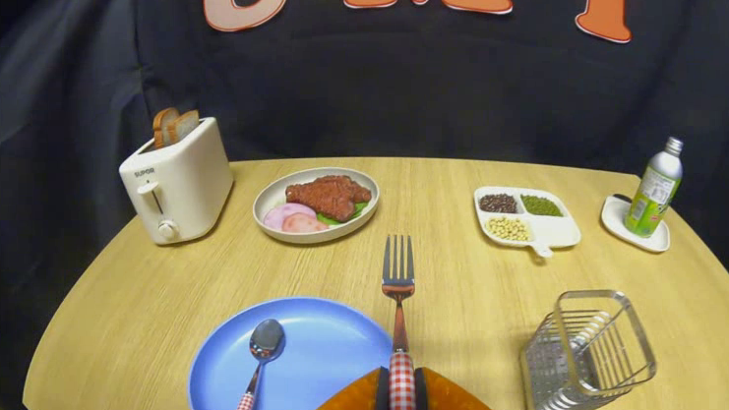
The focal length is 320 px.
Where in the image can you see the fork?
(398, 286)

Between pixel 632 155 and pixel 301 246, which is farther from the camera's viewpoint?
pixel 632 155

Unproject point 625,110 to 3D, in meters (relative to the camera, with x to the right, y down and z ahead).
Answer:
(0.596, -0.286, 0.546)

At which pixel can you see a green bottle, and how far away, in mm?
(655, 190), 324 mm

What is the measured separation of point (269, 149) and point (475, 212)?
570 millimetres

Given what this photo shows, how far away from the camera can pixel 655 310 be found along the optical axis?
25.3cm

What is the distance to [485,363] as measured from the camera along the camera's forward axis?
0.248 m

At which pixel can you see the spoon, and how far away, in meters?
(254,376), 0.243 meters

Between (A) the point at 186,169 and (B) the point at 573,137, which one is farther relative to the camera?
(B) the point at 573,137

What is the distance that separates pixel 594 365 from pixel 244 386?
1.109ft

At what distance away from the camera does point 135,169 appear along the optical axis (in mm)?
370

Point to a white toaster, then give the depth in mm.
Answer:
(175, 182), 398 mm

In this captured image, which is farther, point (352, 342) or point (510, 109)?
point (510, 109)

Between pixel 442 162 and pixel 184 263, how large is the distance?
1.697 feet

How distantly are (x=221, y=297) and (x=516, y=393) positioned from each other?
0.345 meters

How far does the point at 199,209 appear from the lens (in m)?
0.444

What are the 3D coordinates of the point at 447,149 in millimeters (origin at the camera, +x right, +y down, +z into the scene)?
(183, -147, 706)

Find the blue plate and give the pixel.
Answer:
[317,347]

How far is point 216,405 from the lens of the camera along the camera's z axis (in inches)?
8.49

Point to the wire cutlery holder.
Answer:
(586,355)

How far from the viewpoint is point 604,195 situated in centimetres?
50.0

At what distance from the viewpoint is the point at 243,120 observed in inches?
30.48

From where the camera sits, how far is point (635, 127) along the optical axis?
56.3 cm
